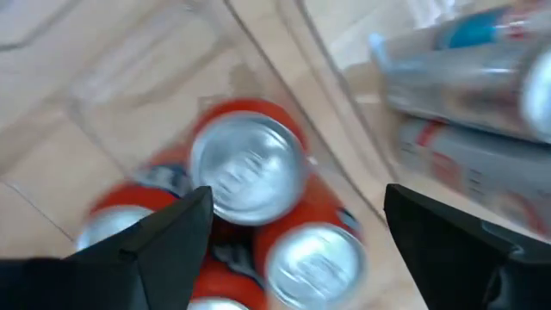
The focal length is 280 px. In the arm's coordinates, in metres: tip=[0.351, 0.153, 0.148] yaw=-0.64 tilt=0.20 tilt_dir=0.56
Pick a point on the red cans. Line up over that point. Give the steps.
Red cans: pixel (248, 168)
Going straight down, the gripper lands at: (286, 178)
Gap right in the picture ≈ -0.019 m
Gap up in the picture ≈ 0.006 m
Picture right, in the arm's axes = (cos(yaw), sin(yaw)) = (cos(-0.64), sin(-0.64)) = (0.802, -0.597)
Picture up, in the arm's axes = (-sin(yaw), cos(yaw)) = (0.597, 0.802)
Move = gap right * picture right + gap up * picture up = -0.019 * (0.802, -0.597) + 0.006 * (0.597, 0.802) = (-0.012, 0.016) m
New position = tip + move = (0.351, 0.153) + (-0.012, 0.016) = (0.339, 0.169) m
Length of the move = sqrt((-0.012)^2 + 0.016^2) = 0.02000 m
Already lined up (within 0.02 m)? 0.02000 >= 0.02, so no
